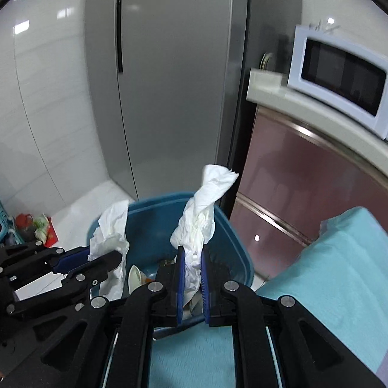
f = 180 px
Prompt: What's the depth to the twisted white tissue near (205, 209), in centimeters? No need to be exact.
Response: About 14cm from the camera.

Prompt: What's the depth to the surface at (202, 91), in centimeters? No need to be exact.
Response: About 44cm from the camera.

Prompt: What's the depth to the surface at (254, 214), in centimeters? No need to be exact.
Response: About 66cm from the camera.

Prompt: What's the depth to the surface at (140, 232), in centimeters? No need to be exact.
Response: About 33cm from the camera.

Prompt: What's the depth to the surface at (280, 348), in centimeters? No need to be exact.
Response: About 4cm from the camera.

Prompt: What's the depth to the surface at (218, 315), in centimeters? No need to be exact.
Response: About 6cm from the camera.

